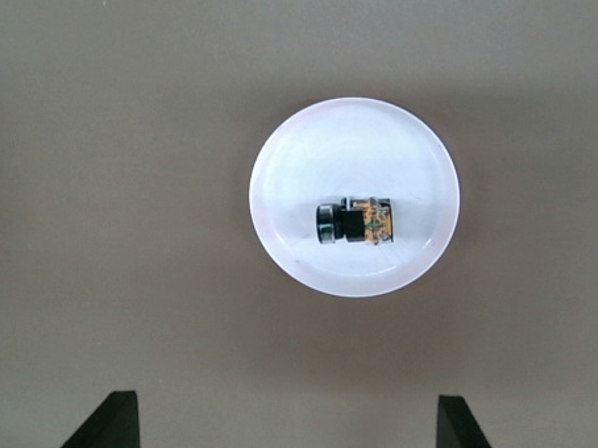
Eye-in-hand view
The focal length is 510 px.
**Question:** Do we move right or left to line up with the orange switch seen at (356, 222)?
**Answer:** right

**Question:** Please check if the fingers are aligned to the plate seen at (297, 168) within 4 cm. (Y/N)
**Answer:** N.

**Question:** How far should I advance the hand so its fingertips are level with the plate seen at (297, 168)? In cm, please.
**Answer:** 30.8

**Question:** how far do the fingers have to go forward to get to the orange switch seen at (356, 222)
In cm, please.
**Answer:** 28.5

